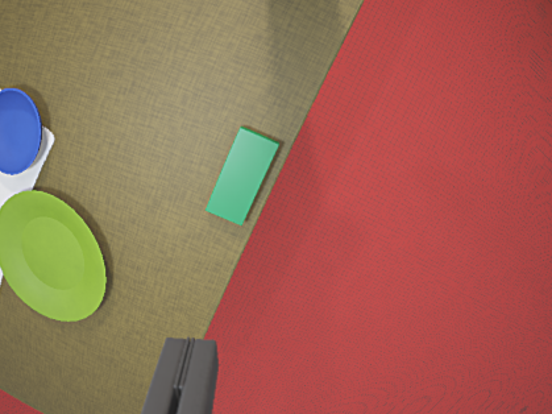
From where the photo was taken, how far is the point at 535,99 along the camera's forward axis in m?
1.227

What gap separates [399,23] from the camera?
116.0 cm

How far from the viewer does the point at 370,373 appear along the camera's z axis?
1.689 m

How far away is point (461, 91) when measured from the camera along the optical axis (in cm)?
123.6

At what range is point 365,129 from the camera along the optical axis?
4.251 feet

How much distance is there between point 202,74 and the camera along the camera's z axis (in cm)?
35.9

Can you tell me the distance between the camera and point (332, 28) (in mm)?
344

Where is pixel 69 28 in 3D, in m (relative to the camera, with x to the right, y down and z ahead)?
(-0.254, -0.232, 0.332)

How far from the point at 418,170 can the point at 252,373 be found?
52.15 inches

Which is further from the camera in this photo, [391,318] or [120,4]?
[391,318]

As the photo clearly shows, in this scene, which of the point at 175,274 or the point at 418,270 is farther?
the point at 418,270

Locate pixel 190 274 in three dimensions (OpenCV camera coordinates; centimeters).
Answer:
(-11.4, 8.9, 43.5)

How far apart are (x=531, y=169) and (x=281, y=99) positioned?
1.567 metres

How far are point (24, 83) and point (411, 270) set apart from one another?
1.567 meters

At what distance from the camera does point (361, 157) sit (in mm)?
1330

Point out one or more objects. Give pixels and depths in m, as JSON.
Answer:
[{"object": "bowl", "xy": [11, 131], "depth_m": 0.361}, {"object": "plate", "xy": [49, 256], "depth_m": 0.419}, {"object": "box", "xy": [241, 176], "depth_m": 0.374}]

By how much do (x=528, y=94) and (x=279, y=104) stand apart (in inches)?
59.23
